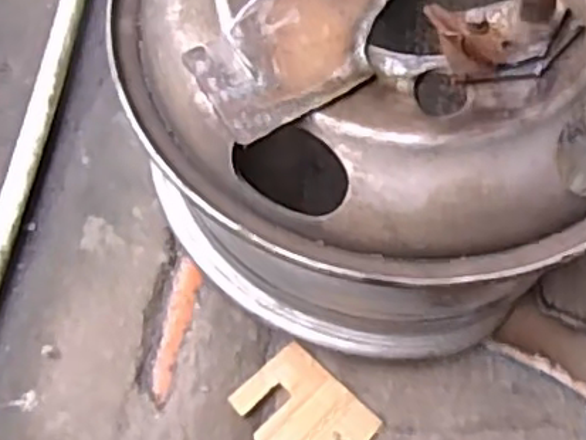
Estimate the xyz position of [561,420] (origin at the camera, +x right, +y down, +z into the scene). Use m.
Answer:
(0.210, 0.156, 0.651)

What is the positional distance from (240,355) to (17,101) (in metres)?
0.32

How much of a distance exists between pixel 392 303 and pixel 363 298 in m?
0.02

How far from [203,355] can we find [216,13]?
0.894ft

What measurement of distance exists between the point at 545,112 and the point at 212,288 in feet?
1.04

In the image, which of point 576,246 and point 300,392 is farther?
point 300,392

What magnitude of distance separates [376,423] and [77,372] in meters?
0.23

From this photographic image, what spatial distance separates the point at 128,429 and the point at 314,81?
304 millimetres

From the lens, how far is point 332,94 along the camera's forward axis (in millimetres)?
519

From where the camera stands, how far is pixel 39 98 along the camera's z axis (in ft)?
2.56

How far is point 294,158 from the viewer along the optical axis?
0.78 metres

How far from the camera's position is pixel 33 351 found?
27.25 inches

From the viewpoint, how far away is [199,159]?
0.55 m

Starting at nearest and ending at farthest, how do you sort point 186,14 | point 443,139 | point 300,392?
1. point 443,139
2. point 186,14
3. point 300,392

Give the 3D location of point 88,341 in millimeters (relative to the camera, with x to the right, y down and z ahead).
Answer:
(-157, 92, 676)

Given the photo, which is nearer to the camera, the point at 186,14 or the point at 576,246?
the point at 576,246

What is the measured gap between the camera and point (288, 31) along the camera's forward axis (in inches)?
21.24

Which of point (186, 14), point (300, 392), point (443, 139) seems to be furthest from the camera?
point (300, 392)

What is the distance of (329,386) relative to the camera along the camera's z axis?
0.67m

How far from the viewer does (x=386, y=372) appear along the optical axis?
2.214 ft

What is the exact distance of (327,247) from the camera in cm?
52.9

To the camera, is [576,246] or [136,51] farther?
[136,51]

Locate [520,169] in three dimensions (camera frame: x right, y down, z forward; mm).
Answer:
(142, -32, 511)
